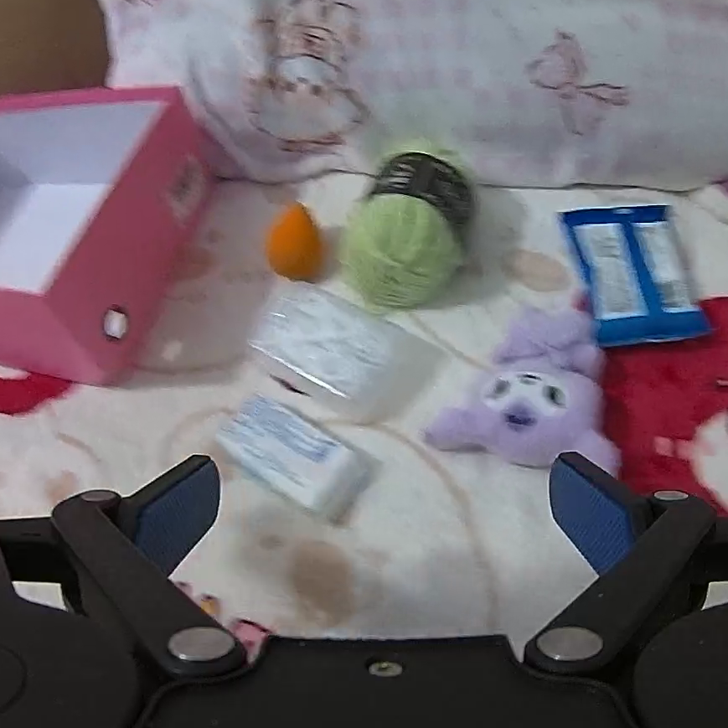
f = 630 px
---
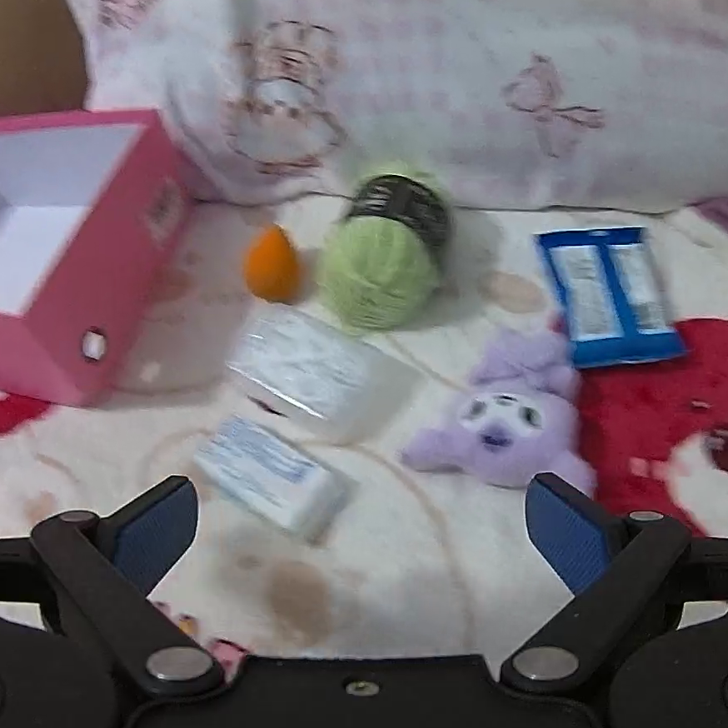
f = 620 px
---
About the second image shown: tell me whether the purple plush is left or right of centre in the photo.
right
